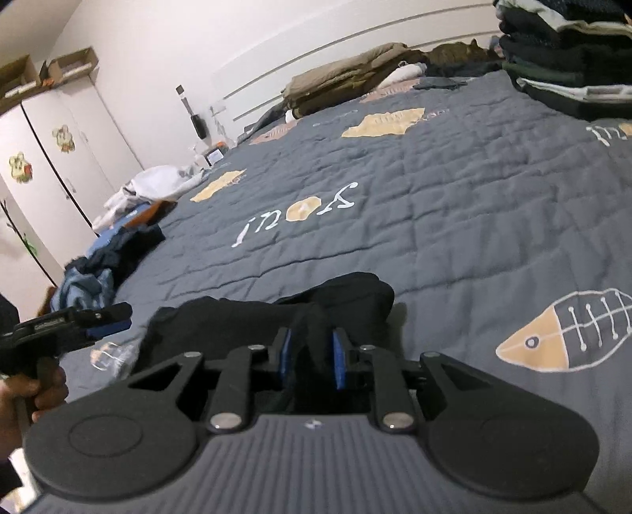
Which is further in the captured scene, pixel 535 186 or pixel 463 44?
pixel 463 44

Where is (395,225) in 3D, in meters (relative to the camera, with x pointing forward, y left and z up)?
(0.303, -0.088, 0.042)

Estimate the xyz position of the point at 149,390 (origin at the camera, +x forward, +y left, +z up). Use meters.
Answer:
(0.066, 0.044, -0.034)

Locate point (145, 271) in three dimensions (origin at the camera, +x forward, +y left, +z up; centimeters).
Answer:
(56.9, 36.6, -1.4)

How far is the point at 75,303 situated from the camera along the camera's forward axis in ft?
1.50

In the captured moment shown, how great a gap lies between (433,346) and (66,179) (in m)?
2.46

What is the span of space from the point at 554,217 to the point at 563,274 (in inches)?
2.79

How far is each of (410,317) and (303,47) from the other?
166.9 cm

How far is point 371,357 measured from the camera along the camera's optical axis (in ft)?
0.29

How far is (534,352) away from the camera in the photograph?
0.437 feet

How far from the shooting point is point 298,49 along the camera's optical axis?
52.10 inches

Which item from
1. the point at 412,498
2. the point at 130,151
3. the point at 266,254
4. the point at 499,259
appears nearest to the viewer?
the point at 412,498

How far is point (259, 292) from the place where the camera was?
322 mm

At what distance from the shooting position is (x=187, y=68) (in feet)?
5.17

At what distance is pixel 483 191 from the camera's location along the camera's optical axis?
0.885ft

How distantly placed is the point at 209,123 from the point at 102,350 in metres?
1.91

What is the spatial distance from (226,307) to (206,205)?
0.57m

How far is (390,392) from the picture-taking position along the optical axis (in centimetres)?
6.6

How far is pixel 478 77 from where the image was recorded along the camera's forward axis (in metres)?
0.70

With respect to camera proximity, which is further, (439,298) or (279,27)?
(279,27)

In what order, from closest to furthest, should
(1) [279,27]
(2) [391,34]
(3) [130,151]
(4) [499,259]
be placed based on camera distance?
(4) [499,259]
(2) [391,34]
(1) [279,27]
(3) [130,151]

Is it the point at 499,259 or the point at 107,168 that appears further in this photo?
the point at 107,168

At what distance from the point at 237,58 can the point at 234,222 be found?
1.52m
